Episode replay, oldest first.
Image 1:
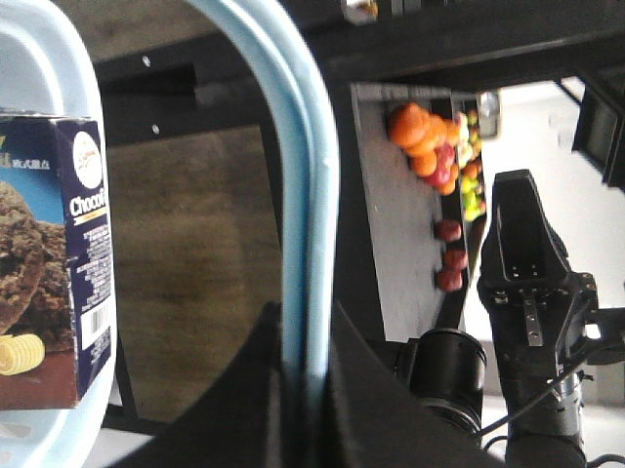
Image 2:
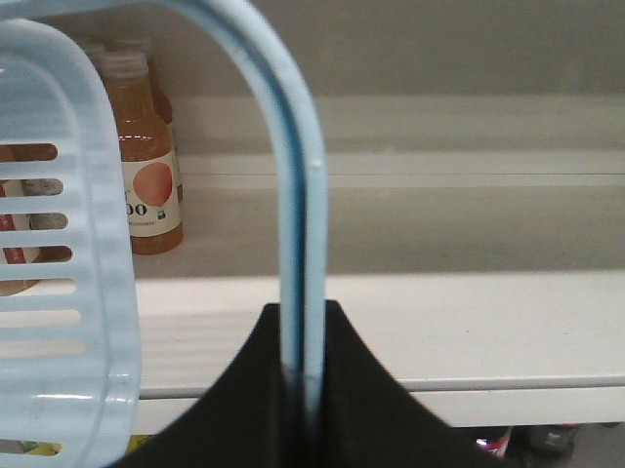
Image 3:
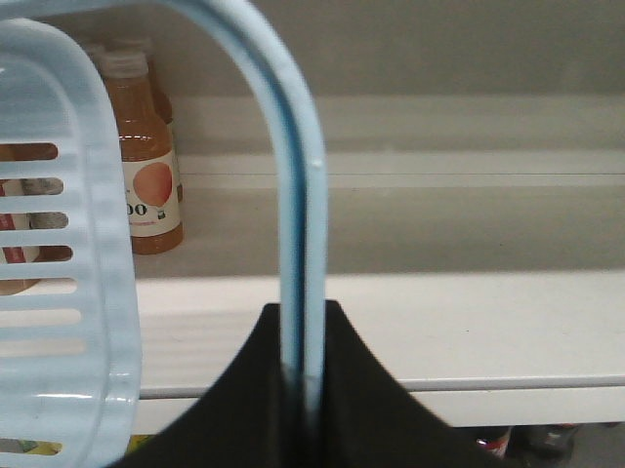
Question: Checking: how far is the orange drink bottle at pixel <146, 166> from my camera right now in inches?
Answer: 18.3

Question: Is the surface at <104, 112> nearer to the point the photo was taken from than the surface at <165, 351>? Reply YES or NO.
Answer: YES.

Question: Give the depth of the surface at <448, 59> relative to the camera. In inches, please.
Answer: 23.0

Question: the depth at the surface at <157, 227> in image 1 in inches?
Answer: 38.2

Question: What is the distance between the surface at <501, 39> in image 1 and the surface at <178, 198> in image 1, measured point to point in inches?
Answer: 24.2

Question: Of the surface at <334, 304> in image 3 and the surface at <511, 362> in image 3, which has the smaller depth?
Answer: surface at <334, 304> in image 3

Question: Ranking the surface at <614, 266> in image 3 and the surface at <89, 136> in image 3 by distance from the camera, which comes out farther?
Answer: surface at <614, 266> in image 3

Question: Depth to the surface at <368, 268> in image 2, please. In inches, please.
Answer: 18.2

